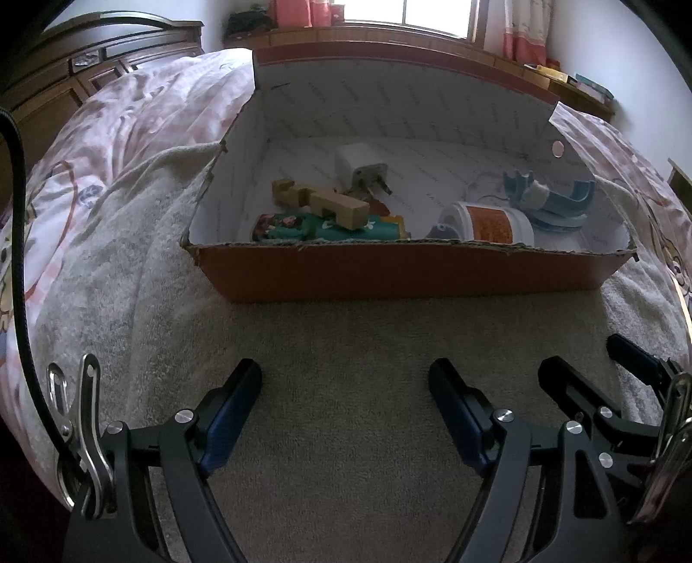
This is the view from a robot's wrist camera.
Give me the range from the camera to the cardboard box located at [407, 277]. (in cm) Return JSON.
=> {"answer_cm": 11.3}
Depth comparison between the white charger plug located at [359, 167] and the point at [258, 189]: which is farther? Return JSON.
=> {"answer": "point at [258, 189]"}
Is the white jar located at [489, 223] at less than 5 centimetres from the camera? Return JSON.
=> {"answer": false}
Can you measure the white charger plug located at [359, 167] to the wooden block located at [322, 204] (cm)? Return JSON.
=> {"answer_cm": 3.9}
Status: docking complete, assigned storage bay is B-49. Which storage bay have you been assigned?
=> I have been assigned storage bay B-49.
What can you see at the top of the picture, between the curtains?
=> It is a bright window.
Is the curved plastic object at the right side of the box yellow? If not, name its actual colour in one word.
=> Blue
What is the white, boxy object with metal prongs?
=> It is a charger plug.
